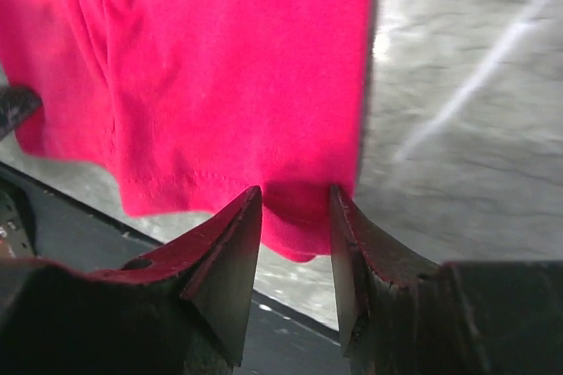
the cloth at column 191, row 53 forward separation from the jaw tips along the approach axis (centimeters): 4.4
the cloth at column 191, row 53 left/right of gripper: left
